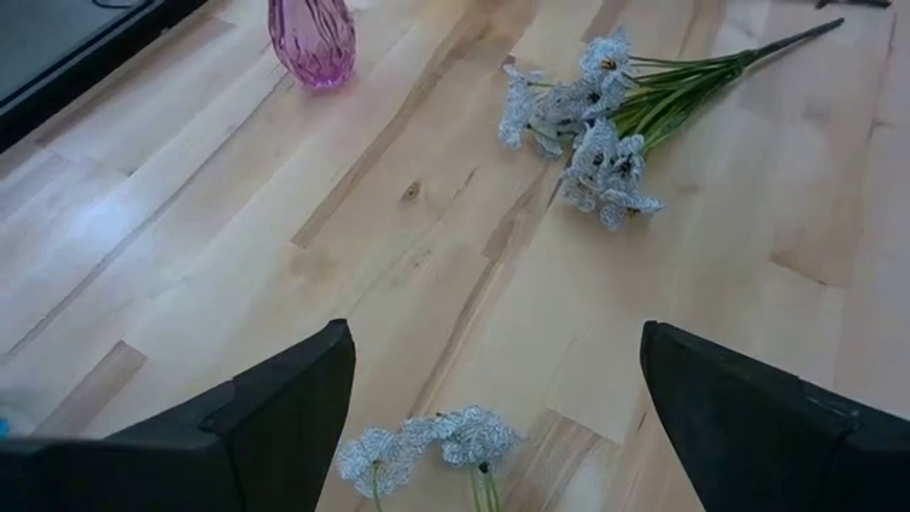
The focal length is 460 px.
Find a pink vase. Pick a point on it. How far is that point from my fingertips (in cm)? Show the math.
Where the fingertips would meet: pixel (501, 340), depth ≈ 11.0 cm
Pink vase: pixel (310, 23), depth ≈ 30.8 cm
Forward = object depth - fingertip depth = 30.8 - 11.0 = 19.8 cm
Right of the fingertips ≈ -11.0 cm
Down from the fingertips ≈ -17.8 cm
Straight-line distance = sqrt(forward^2 + right^2 + down^2) = sqrt(19.8^2 + (-11.0)^2 + (-17.8)^2) = 28.8 cm
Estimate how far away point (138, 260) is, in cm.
27.8
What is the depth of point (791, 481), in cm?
6.5
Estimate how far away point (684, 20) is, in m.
0.386
